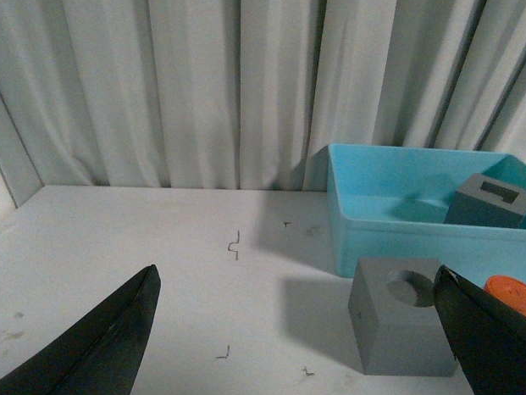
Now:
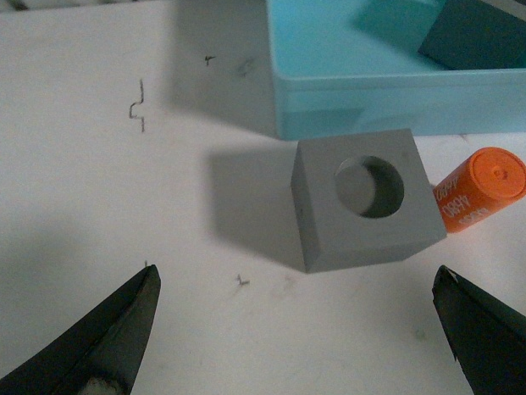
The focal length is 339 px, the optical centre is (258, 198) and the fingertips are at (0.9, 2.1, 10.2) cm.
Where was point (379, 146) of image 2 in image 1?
[417, 265]
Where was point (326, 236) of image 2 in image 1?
[382, 312]
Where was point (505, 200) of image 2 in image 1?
[522, 309]
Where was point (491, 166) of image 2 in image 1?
[505, 288]
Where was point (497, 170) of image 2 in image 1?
[510, 290]
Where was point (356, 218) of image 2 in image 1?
[403, 304]
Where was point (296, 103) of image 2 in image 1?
[353, 241]
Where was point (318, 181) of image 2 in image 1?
[373, 280]
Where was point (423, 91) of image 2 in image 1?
[447, 240]
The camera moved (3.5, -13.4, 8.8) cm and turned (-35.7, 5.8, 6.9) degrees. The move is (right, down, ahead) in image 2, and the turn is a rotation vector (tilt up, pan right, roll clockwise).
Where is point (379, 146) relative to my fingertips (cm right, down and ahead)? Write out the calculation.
Match in image 1: (417, 265)
Lens distortion: small
Corrected for the turn = (417, 265) rotated by (35.7, -5.8, -6.9) degrees = (382, 26)
Disparity in y = 26 - 146 = -120 px
Pixels from centre = 26 - 198 = -172 px
Depth = (focal length * move down - pixels from centre * move ahead) / disparity = (339 * (-13.4) - (-172) * 8.8) / (-120) = (-4542.6 - (-1513.6)) / (-120) = -3029 / (-120) = 25.2 cm
Right of the camera = (x - centre x) * depth / focal length = (379 - 258) * 25.2 / 339 = 9.0 cm
Down from the camera = (y - centre y) * depth / focal length = (146 - 198) * 25.2 / 339 = -3.9 cm
Offset = (right, down, depth) - fingertips = (9.0, -3.9, 25.2) - (0.9, 2.1, 10.2) = (8.1, -6.0, 15.0) cm
Between the fingers? no
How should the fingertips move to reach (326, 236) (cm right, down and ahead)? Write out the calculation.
Match in image 1: (382, 312)
Lens distortion: small
Corrected for the turn = (382, 312) rotated by (35.7, -5.8, -6.9) degrees = (343, 80)
Disparity in y = 80 - 236 = -156 px
Pixels from centre = 80 - 198 = -118 px
Depth = (focal length * move down - pixels from centre * move ahead) / disparity = (339 * (-13.4) - (-118) * 8.8) / (-156) = (-4542.6 - (-1038.4)) / (-156) = -3504.2 / (-156) = 22.5 cm
Right of the camera = (x - centre x) * depth / focal length = (326 - 258) * 22.5 / 339 = 4.5 cm
Down from the camera = (y - centre y) * depth / focal length = (236 - 198) * 22.5 / 339 = 2.5 cm
Offset = (right, down, depth) - fingertips = (4.5, 2.5, 22.5) - (0.9, 2.1, 10.2) = (3.6, 0.4, 12.3) cm
Between the fingers? no
